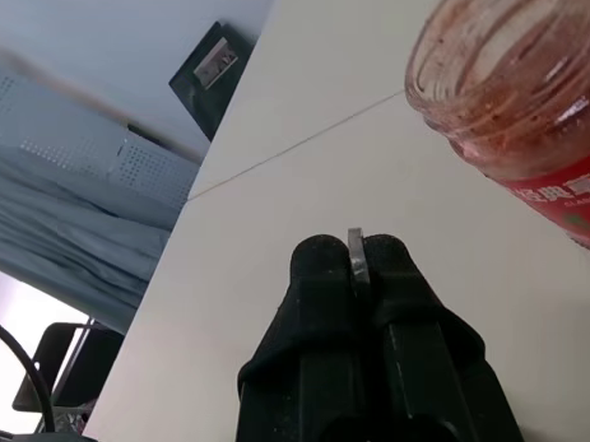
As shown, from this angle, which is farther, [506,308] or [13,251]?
[13,251]

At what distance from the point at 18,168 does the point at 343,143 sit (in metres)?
1.169

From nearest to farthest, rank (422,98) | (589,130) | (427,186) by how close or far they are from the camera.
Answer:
(589,130) → (422,98) → (427,186)

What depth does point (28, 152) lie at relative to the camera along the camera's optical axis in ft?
4.251

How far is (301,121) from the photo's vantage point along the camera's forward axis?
45.3cm

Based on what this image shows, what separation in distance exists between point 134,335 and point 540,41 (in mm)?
572

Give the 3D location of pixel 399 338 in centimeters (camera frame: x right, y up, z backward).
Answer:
(1.4, -1.5, -6.6)

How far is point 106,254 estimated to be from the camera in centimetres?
130.1

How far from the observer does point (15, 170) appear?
1262 mm

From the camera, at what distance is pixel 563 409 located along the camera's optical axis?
14.6 centimetres

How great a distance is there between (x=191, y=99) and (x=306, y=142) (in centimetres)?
79.7

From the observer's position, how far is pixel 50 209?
4.144 ft

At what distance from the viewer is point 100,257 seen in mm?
1305

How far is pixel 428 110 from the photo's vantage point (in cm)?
13.1

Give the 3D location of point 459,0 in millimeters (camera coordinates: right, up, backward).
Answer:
(47, 63, -142)

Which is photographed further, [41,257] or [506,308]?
[41,257]

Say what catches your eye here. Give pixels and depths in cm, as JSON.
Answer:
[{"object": "jam", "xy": [581, 103], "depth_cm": 10.8}]

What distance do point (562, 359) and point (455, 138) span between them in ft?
0.261
